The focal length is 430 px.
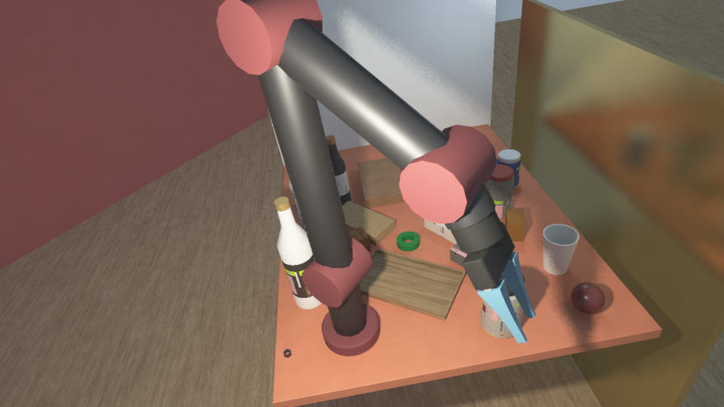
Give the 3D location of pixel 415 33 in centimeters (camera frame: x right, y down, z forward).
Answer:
(18.3, -57.8, 146.4)

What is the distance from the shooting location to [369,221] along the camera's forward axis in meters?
1.247

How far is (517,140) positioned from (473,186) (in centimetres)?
127.3

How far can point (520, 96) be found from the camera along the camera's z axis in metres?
1.613

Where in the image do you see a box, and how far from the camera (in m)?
(380, 182), 1.394 m

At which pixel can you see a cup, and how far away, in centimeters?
(557,253), 98.5 centimeters

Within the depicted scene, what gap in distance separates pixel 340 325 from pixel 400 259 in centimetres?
29.7

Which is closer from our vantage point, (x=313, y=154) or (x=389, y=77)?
(x=313, y=154)

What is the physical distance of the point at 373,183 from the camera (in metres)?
1.395

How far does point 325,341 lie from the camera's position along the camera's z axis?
0.954m

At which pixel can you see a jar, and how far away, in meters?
(502, 188), 1.160 meters

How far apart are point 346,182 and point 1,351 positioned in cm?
186.8

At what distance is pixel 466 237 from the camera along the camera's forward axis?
59.2 centimetres

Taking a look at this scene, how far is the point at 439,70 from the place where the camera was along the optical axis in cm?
154.9

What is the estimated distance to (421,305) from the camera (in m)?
1.010

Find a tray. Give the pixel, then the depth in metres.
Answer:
[412, 283], 1.069 metres

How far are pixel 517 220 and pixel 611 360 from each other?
0.594m

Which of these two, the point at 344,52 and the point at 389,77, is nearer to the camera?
the point at 344,52

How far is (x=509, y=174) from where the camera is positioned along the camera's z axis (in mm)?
1151

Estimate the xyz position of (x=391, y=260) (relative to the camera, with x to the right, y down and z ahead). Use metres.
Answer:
(0.078, 0.152, 1.146)

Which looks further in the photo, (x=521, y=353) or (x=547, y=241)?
(x=547, y=241)
